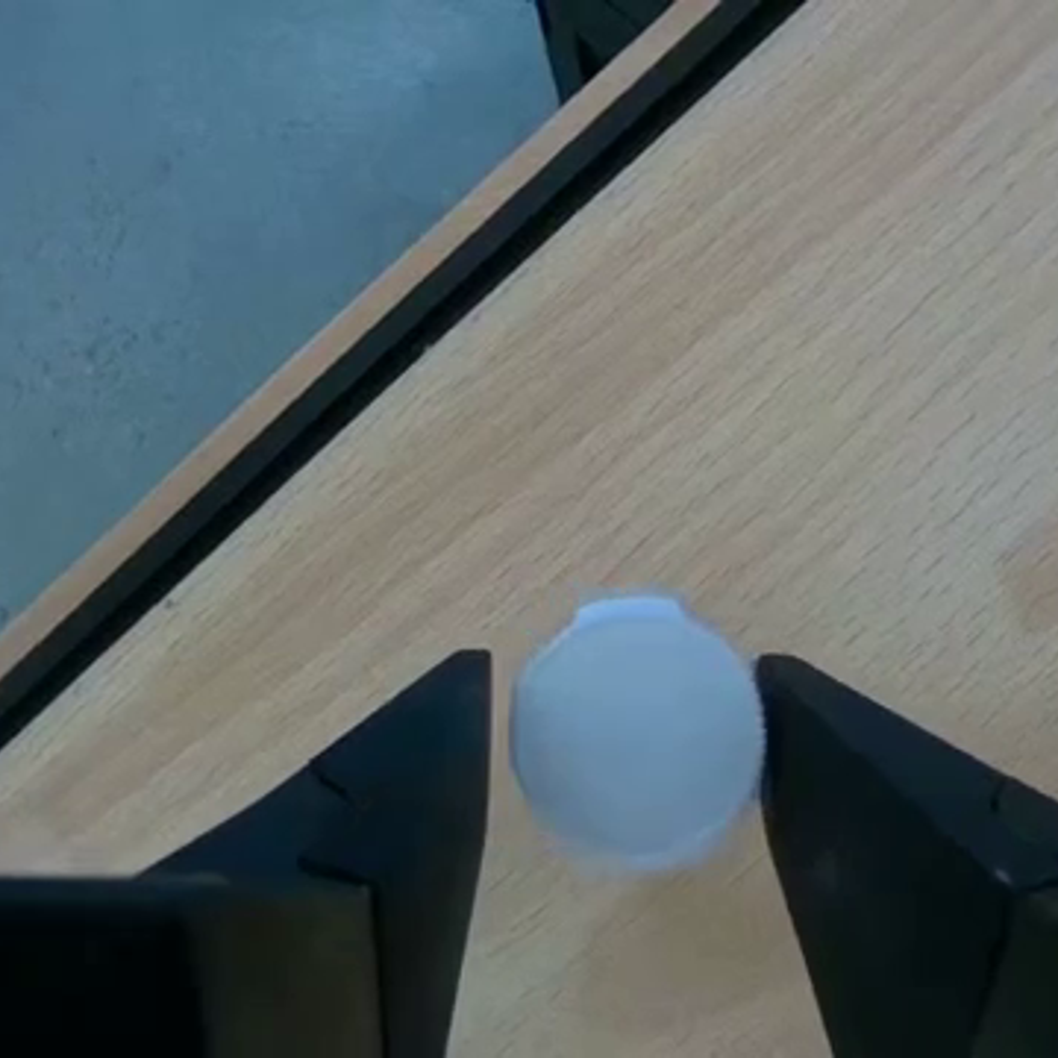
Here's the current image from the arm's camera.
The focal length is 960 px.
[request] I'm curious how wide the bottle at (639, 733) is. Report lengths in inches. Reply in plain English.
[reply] The real width of the bottle at (639, 733) is roughly 1.0 in.
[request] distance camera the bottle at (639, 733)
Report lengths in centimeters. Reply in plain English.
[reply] Looking through the camera, the bottle at (639, 733) is about 9.5 cm away.
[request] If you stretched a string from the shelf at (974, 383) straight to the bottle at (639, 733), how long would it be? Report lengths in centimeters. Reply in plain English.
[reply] The segment joining the shelf at (974, 383) and the bottle at (639, 733) has a length of 9.6 cm.
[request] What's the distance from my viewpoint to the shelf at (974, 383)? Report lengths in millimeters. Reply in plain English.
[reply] The shelf at (974, 383) lies at roughly 154 mm from the camera.
